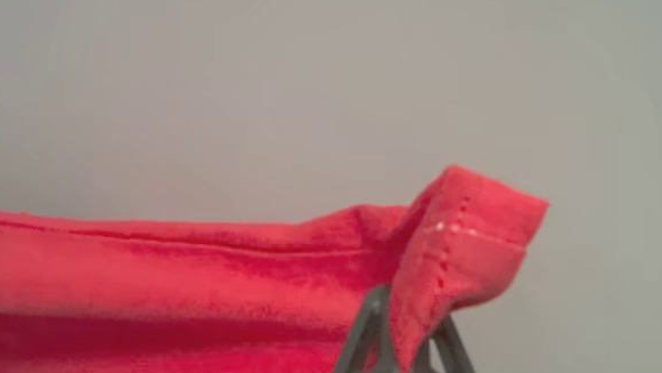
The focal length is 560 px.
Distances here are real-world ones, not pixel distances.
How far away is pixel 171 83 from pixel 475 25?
175mm

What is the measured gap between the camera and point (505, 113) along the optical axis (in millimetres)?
253

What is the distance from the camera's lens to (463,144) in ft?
0.87

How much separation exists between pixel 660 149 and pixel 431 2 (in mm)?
118

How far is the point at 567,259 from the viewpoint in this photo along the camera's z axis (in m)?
0.27

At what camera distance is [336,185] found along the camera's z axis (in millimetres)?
307

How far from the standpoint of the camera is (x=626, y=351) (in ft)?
0.93

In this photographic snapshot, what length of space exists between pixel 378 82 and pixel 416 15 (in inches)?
1.41

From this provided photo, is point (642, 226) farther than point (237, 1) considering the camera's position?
No

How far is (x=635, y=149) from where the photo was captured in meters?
0.24

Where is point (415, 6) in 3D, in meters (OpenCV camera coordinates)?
(0.037, -0.077, 0.247)

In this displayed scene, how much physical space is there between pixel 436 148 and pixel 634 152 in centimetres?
8.9

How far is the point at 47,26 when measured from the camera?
35.0cm

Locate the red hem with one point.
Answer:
(476,225)

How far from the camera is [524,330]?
12.12 inches

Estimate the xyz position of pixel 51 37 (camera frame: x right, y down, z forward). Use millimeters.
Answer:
(-162, -86, 351)
